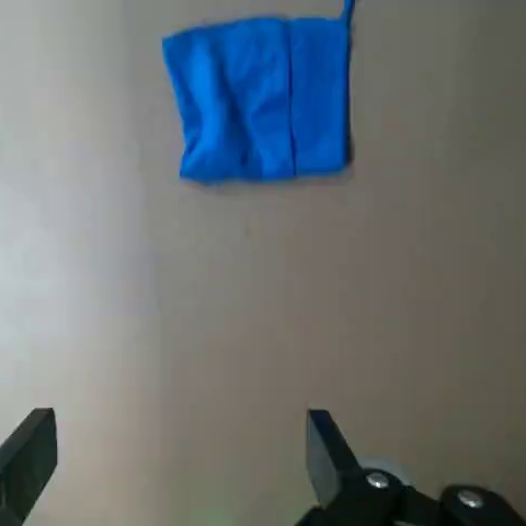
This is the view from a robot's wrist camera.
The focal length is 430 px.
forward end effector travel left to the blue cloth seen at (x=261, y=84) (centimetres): 28
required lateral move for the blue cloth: right
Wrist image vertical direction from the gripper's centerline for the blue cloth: up
